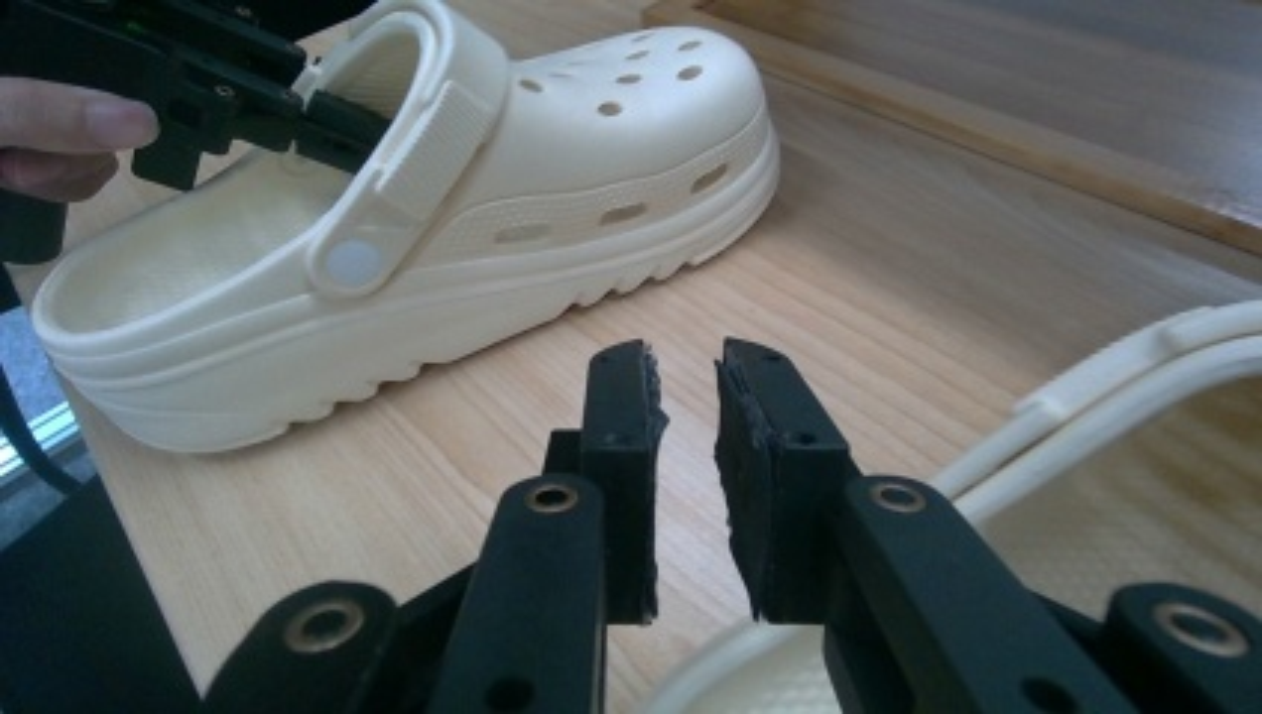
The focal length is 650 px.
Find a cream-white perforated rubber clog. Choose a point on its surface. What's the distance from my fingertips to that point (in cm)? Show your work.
Where the fingertips would meet: pixel (681, 394), depth: about 11.2 cm
Cream-white perforated rubber clog: pixel (572, 171), depth: about 21.2 cm
Forward = object depth - fingertip depth = 21.2 - 11.2 = 10.0 cm
Right of the fingertips: about -2.7 cm
Down from the fingertips: about -6.7 cm
Total distance = sqrt(forward^2 + right^2 + down^2) = sqrt(10.0^2 + (-2.7)^2 + (-6.7)^2) = 12.3 cm
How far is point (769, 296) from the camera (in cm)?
24.6
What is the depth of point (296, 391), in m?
0.21
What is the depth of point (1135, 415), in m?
0.11
